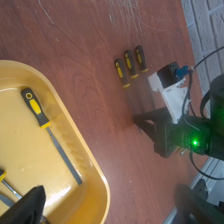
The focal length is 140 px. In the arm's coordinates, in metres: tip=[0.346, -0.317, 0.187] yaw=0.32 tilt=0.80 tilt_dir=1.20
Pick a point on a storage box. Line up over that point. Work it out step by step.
Storage box: pixel (0, 116)
Spot straight below the gripper: (55, 152)
Offset right in the picture ≈ -0.078 m
Offset up in the picture ≈ 0.054 m
Picture right, in the arm's axes = (cos(yaw), sin(yaw)) = (cos(0.32), sin(0.32)) = (0.949, 0.315)
Picture up, in the arm's axes = (-sin(yaw), cos(yaw)) = (-0.315, 0.949)
Move = offset right × picture right + offset up × picture up = -0.078 × (0.949, 0.315) + 0.054 × (-0.315, 0.949) = (-0.091, 0.027) m
New position = tip + move = (0.346, -0.317) + (-0.091, 0.027) = (0.255, -0.290) m
Length of the move = √((-0.091)² + 0.027²) = 0.095 m
Lined up already (within 0.02 m)? 0.095 ≥ 0.02, so no
